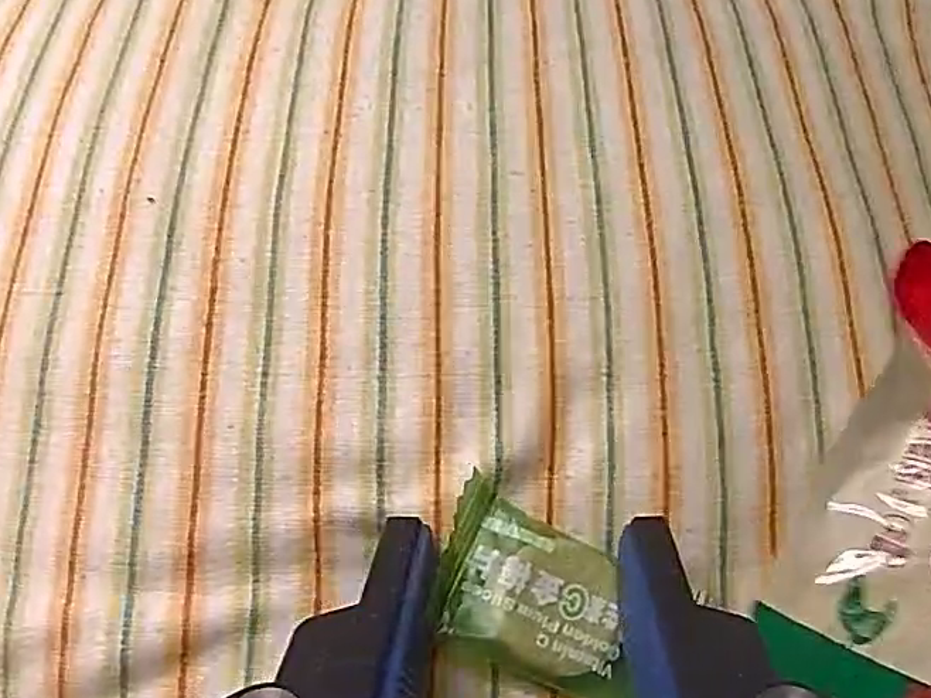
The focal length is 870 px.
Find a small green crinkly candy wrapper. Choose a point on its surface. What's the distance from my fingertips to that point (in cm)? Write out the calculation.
Where the fingertips would meet: at (525, 545), depth ~ 13.1 cm
Small green crinkly candy wrapper: at (535, 613), depth ~ 12.0 cm
Ahead = object depth - fingertip depth = 12.0 - 13.1 = -1.1 cm
Right of the fingertips ~ 0.1 cm
Down from the fingertips ~ 0.8 cm
Total distance = sqrt(ahead**2 + right**2 + down**2) = sqrt((-1.1)**2 + 0.1**2 + 0.8**2) = 1.4 cm
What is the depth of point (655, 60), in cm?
17.3
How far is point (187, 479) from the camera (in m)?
0.122
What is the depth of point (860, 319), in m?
0.153
